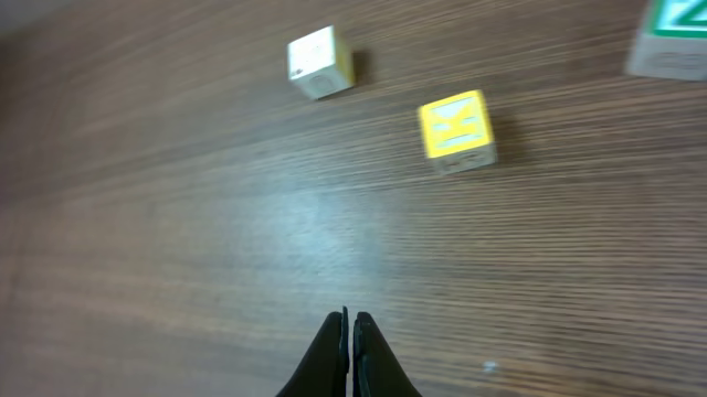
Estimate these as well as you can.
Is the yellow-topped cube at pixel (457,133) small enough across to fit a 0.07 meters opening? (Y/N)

Y.

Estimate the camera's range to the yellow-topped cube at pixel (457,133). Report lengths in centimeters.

Estimated at 17.5 centimeters.

